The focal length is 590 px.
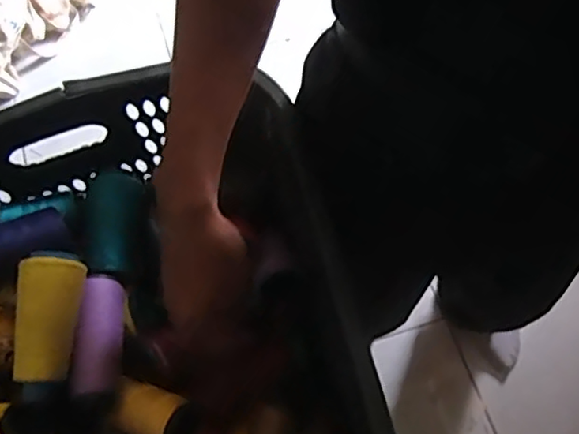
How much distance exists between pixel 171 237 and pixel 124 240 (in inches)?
6.69

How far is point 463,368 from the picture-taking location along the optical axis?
1.217 meters

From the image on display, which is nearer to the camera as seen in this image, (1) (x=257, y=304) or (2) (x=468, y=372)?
(1) (x=257, y=304)

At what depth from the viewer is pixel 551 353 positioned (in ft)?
4.046

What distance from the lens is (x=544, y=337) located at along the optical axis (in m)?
1.242

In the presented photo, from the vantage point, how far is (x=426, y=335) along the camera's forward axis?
1.282 metres

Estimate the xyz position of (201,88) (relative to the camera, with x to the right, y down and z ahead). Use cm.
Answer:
(-6.1, -8.8, 40.5)

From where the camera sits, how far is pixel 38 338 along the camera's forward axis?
1.518 ft

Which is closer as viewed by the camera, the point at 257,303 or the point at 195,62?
the point at 195,62

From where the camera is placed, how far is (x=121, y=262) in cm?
55.9

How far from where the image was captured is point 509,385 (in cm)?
120.4

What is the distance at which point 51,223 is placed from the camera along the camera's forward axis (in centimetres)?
52.8

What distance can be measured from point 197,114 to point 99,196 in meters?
0.208

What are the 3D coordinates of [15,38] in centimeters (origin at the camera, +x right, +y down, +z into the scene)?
(-62.6, -40.8, 133.3)

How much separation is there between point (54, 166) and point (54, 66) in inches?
40.94

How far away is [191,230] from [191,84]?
0.101m

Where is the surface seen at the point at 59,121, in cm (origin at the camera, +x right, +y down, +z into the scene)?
(-20.4, -8.5, 51.9)

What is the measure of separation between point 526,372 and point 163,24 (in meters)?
1.252

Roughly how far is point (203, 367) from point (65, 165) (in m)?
0.238

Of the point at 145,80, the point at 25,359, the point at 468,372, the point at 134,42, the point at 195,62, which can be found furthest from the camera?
the point at 134,42

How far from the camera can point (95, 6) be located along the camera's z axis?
1.524 metres

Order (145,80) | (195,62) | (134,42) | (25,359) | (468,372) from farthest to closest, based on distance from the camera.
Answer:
(134,42) → (468,372) → (145,80) → (25,359) → (195,62)
